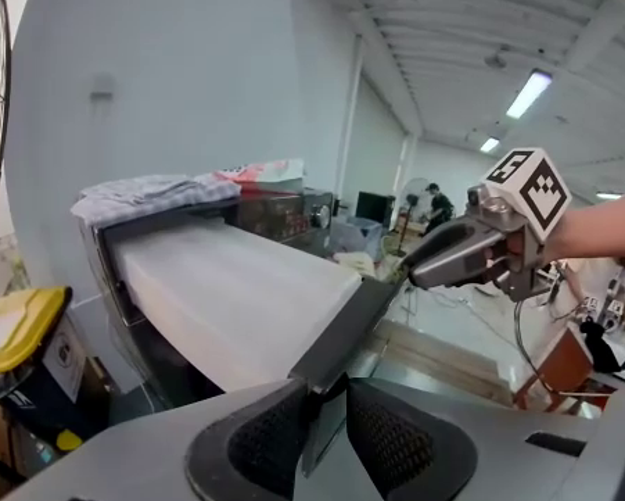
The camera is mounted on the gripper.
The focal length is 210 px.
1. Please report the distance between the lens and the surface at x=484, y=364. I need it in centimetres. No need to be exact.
Approx. 130 cm
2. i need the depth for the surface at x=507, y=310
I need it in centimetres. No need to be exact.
Approx. 228 cm
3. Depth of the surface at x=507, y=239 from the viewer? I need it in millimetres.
Approx. 170 mm
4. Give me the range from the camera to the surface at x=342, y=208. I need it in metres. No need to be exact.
Approx. 2.15 m
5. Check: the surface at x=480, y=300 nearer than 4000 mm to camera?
Yes
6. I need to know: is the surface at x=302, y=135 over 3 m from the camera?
No
